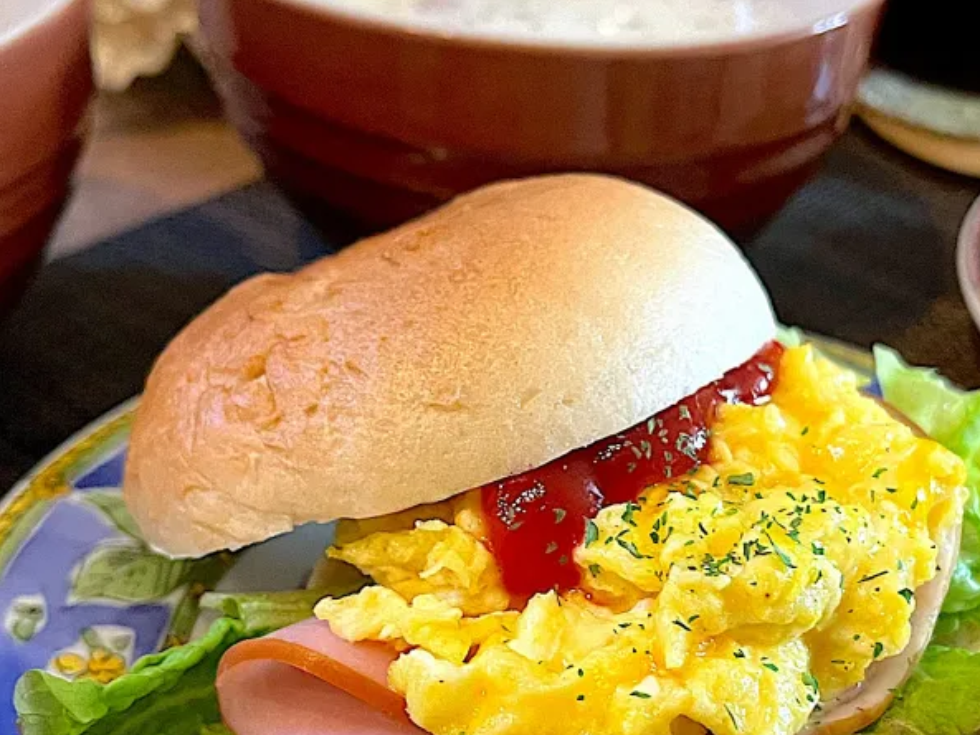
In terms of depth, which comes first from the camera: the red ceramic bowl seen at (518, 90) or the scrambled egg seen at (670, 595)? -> The scrambled egg.
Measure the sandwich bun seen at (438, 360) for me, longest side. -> 9.0 centimetres.
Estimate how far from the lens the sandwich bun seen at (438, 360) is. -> 31.0 centimetres.
